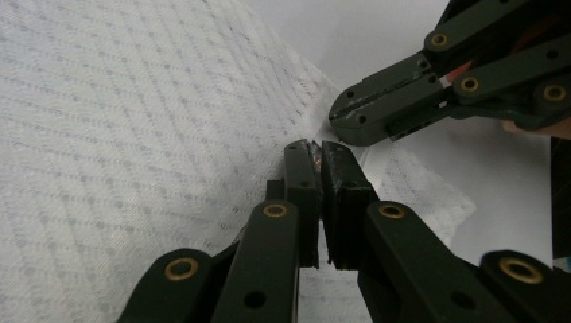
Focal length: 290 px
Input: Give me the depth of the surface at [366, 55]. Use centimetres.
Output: 15.6 centimetres
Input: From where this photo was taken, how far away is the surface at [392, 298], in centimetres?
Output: 6.4 centimetres
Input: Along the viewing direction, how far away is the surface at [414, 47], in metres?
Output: 0.176 metres
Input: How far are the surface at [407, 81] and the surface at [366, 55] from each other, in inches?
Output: 2.3 inches
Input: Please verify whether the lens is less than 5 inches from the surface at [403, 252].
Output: yes
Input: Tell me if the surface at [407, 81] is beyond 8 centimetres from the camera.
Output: yes
